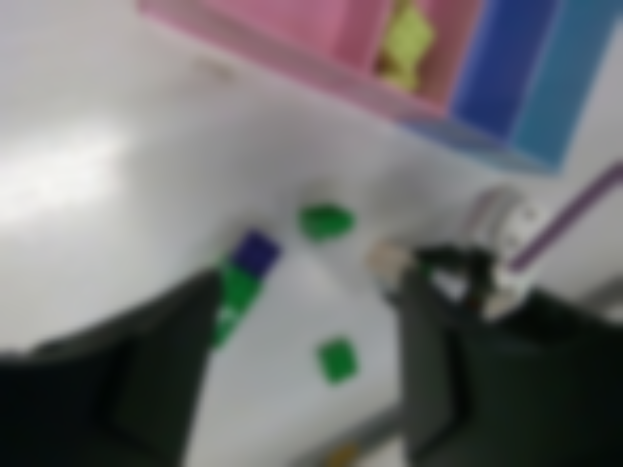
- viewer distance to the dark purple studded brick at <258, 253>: 30.3 cm.
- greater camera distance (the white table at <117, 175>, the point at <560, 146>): The point at <560, 146>.
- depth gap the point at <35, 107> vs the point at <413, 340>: 13.3 cm.
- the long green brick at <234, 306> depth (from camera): 29.4 cm.
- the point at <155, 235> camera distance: 29.7 cm.
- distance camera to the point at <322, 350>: 37.8 cm.
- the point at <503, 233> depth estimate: 20.7 cm.
